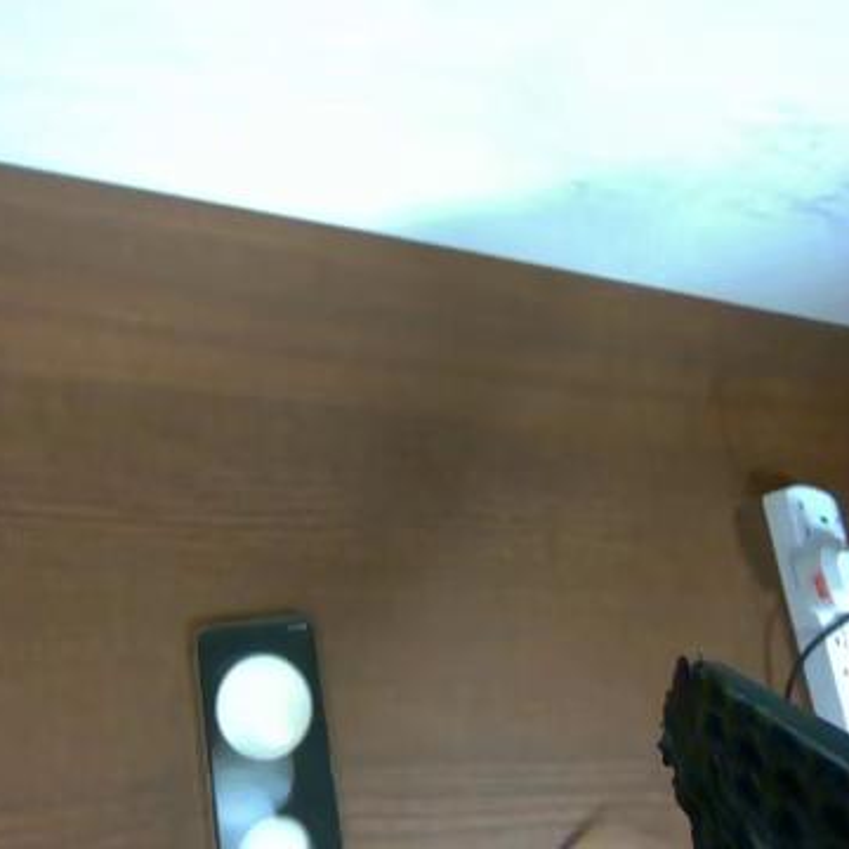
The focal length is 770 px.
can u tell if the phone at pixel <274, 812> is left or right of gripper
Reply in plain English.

Left, judging by the image.

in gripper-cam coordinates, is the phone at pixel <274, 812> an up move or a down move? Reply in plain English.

Nudge it down.

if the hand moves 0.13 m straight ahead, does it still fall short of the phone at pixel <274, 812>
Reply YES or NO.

YES

